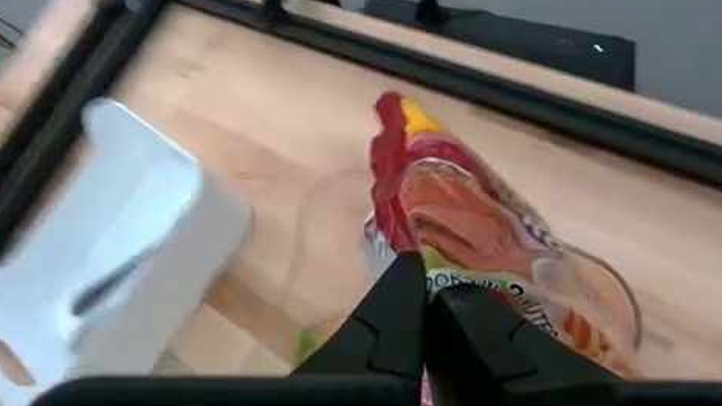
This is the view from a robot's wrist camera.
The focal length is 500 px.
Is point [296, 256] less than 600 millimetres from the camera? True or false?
True
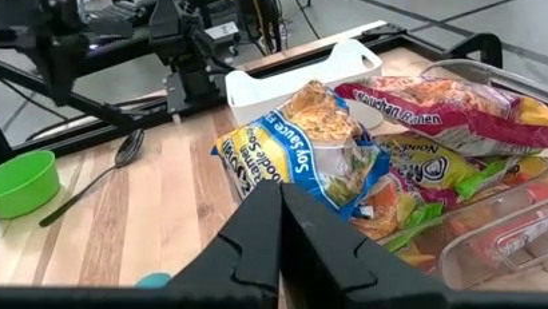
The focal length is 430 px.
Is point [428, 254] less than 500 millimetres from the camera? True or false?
True
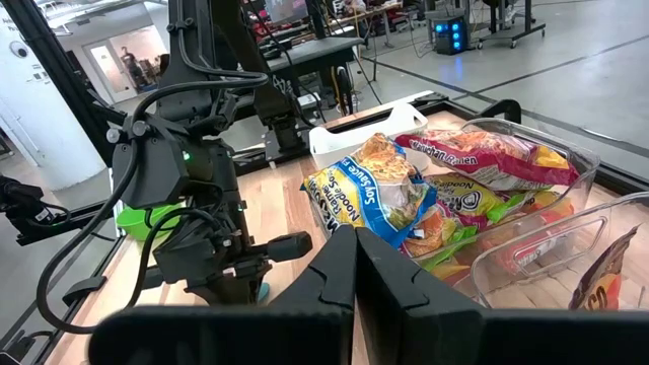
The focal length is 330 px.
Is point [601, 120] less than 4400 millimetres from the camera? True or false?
True
